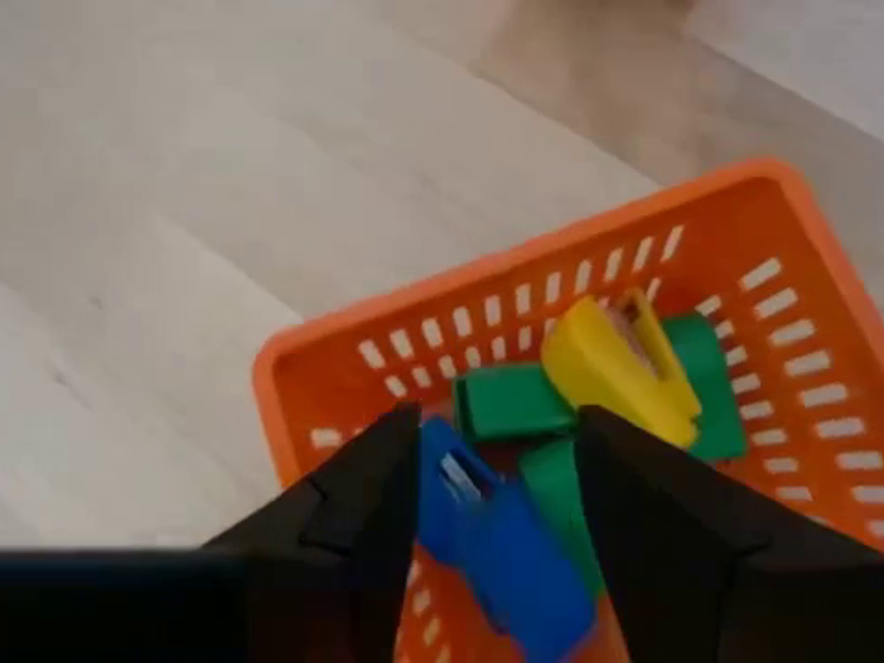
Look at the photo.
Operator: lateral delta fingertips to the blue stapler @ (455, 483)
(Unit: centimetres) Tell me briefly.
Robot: 0.9 centimeters to the left or so.
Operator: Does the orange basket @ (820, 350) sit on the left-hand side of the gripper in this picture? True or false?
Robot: False.
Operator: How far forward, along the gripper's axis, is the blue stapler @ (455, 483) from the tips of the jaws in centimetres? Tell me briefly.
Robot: Roughly 1.6 centimeters.
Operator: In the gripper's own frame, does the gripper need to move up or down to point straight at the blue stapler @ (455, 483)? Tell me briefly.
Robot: Move the gripper down.
